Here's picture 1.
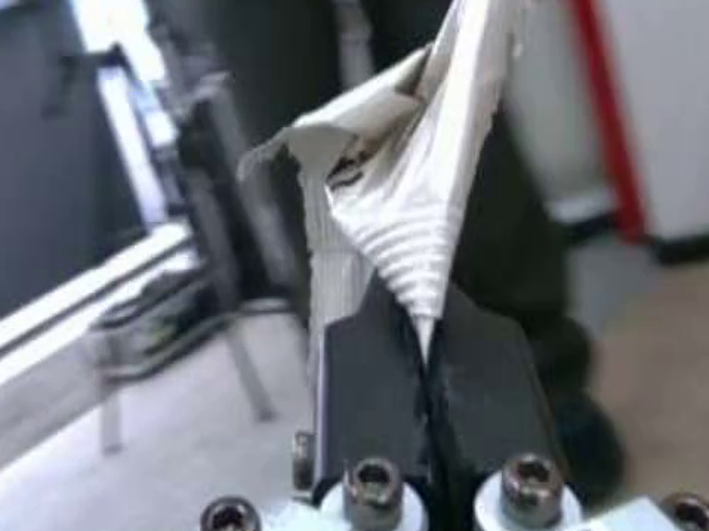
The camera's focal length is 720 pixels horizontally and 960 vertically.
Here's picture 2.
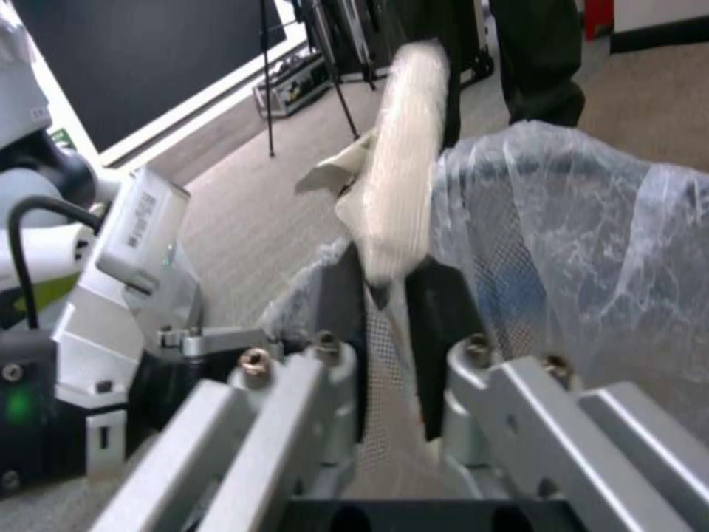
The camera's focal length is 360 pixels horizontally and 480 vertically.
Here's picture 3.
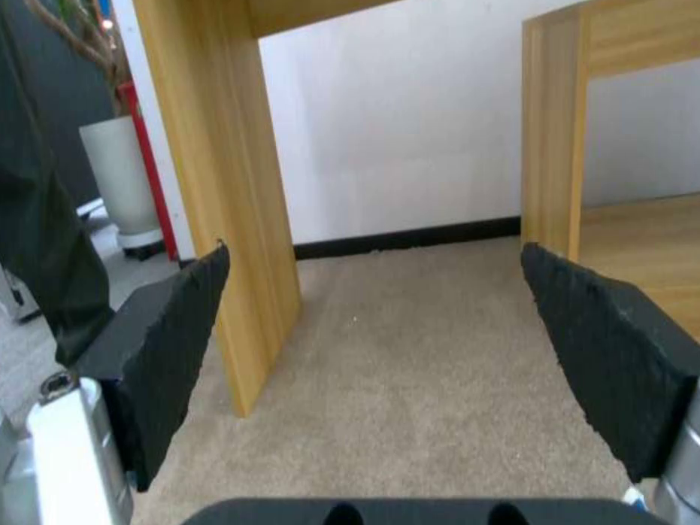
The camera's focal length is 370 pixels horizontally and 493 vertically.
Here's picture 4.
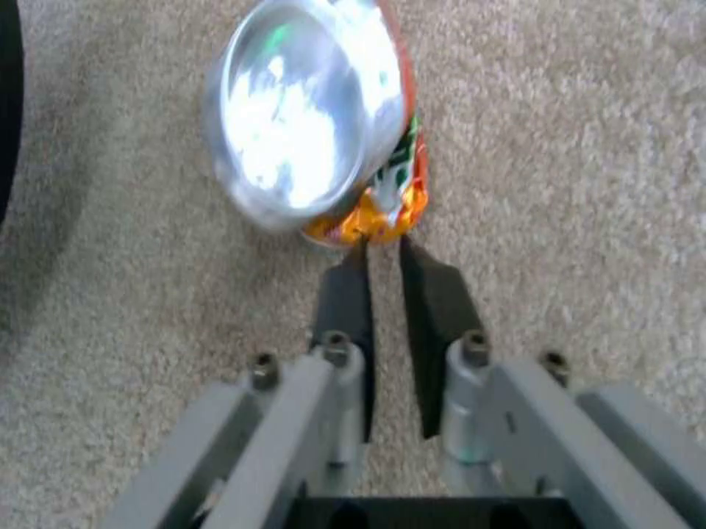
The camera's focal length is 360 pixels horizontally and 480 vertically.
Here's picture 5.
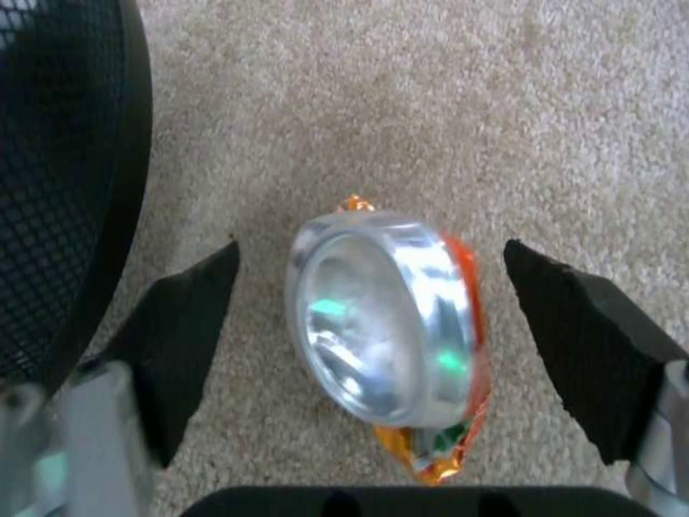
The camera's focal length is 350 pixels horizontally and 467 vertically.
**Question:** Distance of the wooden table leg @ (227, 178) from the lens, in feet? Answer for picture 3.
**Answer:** 2.3 feet

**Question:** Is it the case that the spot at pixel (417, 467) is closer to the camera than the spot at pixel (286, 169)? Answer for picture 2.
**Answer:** yes

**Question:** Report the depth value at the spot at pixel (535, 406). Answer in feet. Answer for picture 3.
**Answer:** 2.1 feet

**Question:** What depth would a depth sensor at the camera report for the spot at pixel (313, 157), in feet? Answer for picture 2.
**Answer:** 5.3 feet

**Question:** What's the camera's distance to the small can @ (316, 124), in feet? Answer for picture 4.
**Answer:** 0.4 feet

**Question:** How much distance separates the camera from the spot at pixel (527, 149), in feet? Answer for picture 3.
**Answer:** 3.0 feet

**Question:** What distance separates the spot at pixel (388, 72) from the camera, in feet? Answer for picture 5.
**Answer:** 0.6 feet

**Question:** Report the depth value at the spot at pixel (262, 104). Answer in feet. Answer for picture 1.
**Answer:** 2.7 feet

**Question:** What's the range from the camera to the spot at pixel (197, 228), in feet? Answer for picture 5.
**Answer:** 0.6 feet

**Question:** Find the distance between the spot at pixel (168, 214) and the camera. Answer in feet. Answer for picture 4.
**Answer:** 0.6 feet

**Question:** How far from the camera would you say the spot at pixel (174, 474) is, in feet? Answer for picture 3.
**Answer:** 2.2 feet

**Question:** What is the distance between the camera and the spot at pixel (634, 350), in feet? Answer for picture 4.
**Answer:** 0.4 feet

